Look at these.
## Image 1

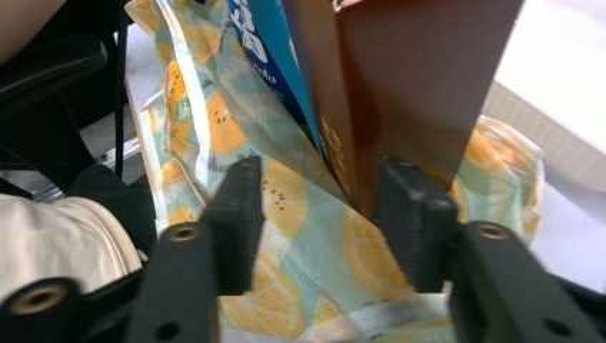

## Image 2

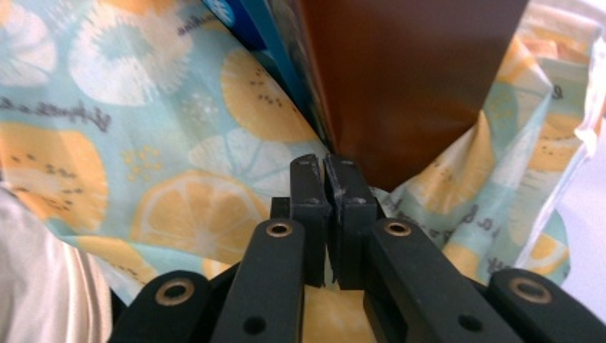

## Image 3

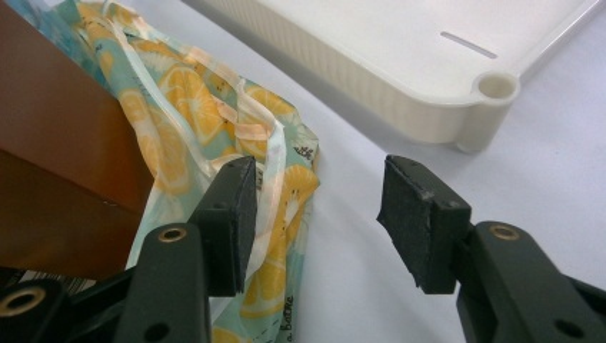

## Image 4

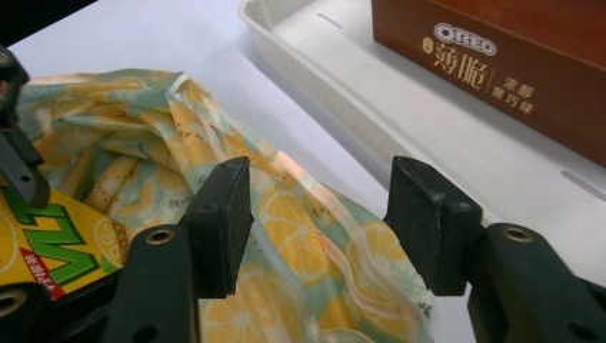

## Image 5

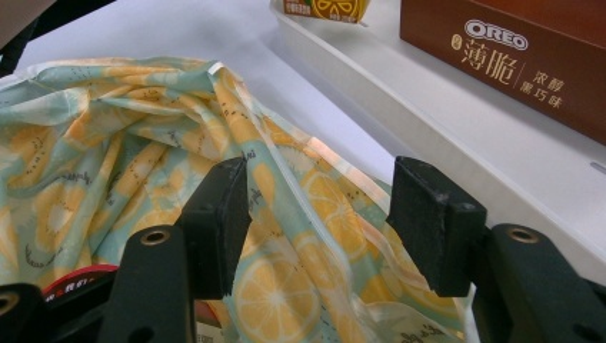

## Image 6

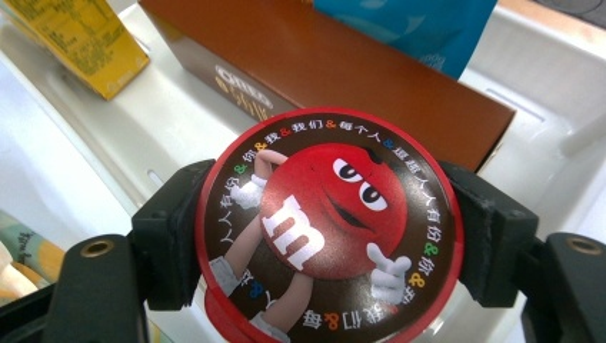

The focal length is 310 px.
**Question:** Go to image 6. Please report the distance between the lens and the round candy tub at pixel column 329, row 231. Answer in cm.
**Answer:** 7.4cm

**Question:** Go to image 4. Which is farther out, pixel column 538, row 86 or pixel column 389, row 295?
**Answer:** Pixel column 538, row 86

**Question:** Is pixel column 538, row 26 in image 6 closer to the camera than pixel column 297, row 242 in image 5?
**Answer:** No

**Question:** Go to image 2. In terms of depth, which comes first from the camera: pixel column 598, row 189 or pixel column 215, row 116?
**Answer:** Pixel column 215, row 116

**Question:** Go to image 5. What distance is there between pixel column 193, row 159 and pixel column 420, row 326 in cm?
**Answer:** 18.4cm

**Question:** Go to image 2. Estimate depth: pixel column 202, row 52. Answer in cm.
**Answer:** 12.6cm

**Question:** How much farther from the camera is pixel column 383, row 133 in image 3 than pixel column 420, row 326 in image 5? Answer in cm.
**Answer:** 5.6cm

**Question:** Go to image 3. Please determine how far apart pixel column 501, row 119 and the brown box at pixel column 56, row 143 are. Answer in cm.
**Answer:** 15.9cm

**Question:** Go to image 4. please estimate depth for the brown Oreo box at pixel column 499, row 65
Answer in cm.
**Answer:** 17.8cm

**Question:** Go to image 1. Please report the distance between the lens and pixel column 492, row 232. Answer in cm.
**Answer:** 7.0cm

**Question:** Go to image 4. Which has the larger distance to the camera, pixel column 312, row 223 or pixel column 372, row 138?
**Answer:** Pixel column 372, row 138

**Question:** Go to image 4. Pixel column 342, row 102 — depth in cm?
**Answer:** 19.7cm

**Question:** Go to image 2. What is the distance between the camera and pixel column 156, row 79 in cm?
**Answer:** 12.2cm

